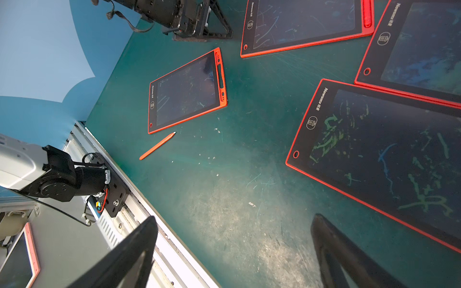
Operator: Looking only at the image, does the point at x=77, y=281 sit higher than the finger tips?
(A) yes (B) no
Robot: (B) no
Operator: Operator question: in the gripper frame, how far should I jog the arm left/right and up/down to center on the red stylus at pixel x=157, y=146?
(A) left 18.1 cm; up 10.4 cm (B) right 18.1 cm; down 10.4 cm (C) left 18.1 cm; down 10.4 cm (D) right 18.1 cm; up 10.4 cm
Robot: (C) left 18.1 cm; down 10.4 cm
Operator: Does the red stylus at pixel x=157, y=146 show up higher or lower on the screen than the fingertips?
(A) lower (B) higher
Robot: (B) higher
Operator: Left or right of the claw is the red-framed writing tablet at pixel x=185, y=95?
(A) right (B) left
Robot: (B) left
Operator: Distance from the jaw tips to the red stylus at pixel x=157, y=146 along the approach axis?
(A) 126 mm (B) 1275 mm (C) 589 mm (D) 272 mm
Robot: (D) 272 mm
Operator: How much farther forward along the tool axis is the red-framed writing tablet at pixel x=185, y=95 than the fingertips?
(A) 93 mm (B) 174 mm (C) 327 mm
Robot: (C) 327 mm
